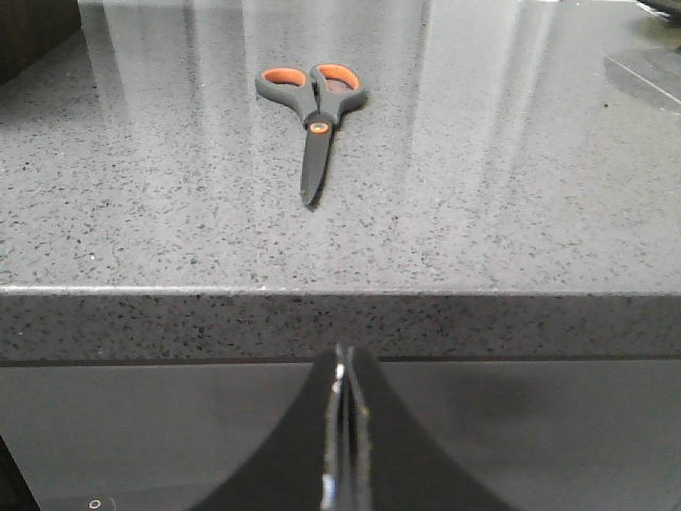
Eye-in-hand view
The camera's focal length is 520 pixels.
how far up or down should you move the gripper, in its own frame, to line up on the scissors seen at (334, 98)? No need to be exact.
4 cm up
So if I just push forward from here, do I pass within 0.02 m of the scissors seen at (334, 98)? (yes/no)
no
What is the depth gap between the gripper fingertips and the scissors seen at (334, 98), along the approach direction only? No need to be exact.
about 27 cm
